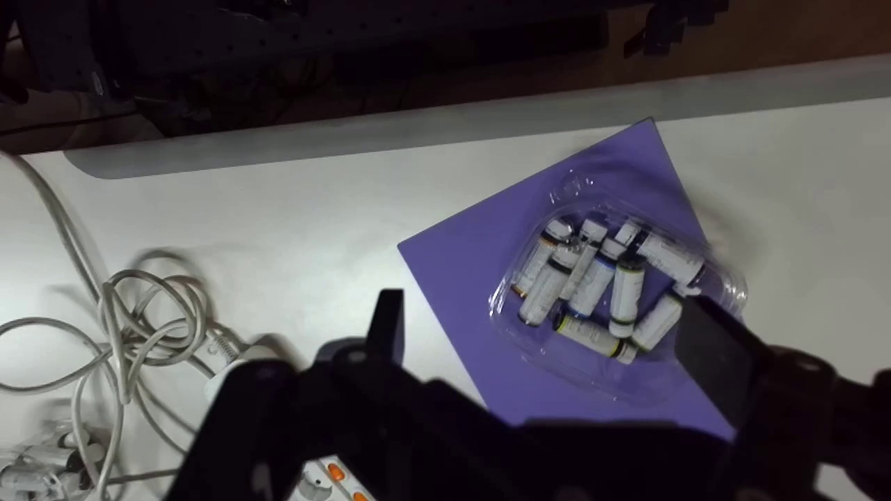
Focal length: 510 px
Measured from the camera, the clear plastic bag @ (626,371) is 49.6 centimeters away.
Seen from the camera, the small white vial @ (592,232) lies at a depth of 44.5 centimeters.
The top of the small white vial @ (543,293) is 3.6 centimeters above the work surface.
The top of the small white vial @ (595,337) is 3.2 centimeters above the work surface.
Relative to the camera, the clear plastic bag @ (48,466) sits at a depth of 57.7 centimeters.
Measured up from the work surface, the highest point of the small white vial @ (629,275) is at 4.6 centimeters.
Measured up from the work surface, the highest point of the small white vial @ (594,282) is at 3.5 centimeters.
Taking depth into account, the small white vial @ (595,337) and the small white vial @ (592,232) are 9.9 centimeters apart.
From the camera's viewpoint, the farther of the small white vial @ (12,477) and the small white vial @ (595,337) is the small white vial @ (12,477).
